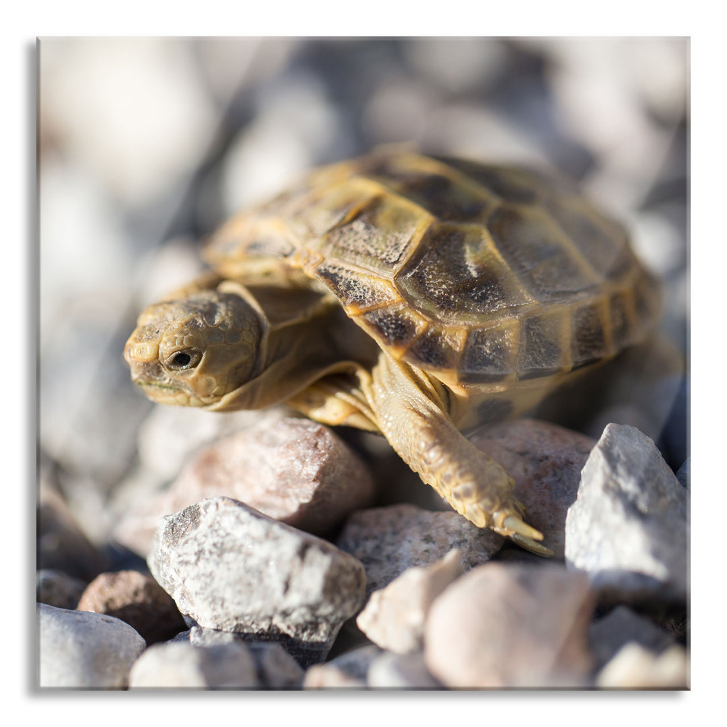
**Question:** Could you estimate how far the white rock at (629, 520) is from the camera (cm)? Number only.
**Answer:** 6.6

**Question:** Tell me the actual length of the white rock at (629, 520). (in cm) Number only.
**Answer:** 1.5

